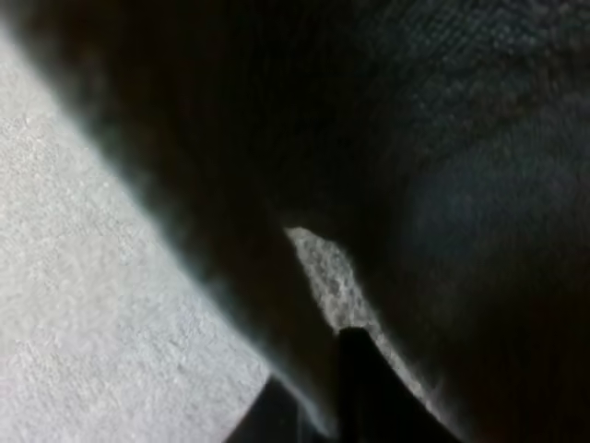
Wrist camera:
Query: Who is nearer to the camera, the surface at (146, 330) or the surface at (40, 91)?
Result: The surface at (146, 330).
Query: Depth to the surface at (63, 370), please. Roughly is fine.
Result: ~24 cm.
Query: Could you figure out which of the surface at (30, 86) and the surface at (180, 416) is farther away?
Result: The surface at (30, 86).
